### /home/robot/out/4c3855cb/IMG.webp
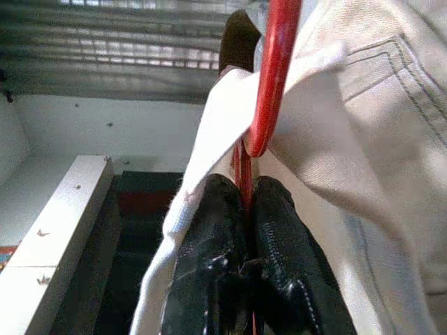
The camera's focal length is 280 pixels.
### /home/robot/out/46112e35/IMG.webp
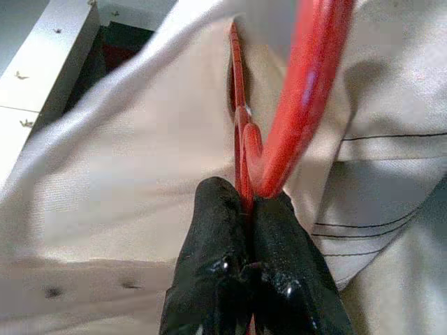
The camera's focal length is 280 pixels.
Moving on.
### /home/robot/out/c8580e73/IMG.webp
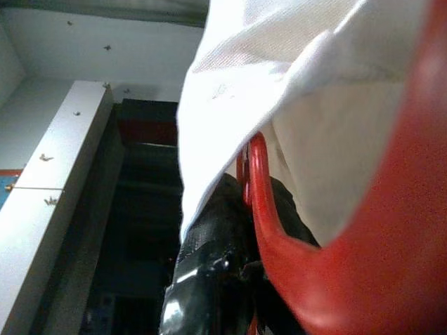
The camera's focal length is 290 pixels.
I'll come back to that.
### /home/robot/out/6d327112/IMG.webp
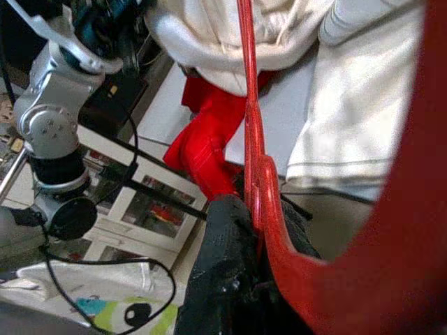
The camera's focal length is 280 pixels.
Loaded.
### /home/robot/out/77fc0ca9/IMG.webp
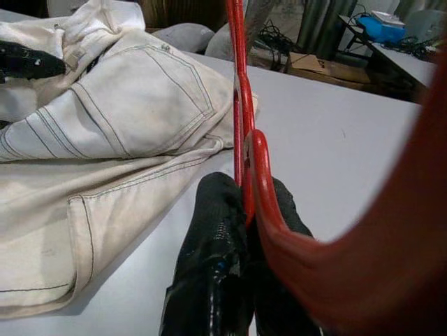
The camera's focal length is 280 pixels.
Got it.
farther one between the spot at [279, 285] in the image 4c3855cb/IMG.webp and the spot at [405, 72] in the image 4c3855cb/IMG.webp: the spot at [405, 72] in the image 4c3855cb/IMG.webp
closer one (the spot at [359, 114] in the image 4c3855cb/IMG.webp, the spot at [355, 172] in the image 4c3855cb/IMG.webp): the spot at [355, 172] in the image 4c3855cb/IMG.webp
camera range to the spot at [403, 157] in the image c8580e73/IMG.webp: 0.067 m
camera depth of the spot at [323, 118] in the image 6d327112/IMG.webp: 0.266 m
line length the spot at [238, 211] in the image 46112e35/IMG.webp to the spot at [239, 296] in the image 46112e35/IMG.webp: 0.020 m
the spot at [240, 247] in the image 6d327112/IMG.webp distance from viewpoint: 0.073 m
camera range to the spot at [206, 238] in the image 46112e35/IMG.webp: 0.062 m
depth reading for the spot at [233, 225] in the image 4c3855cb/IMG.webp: 0.068 m
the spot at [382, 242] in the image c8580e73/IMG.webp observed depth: 0.064 m
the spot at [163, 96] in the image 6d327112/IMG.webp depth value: 0.859 m
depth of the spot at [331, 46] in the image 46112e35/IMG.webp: 0.047 m
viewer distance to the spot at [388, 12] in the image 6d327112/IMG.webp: 0.238 m
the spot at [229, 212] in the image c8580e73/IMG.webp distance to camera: 0.066 m
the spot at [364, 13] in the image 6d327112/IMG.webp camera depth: 0.247 m
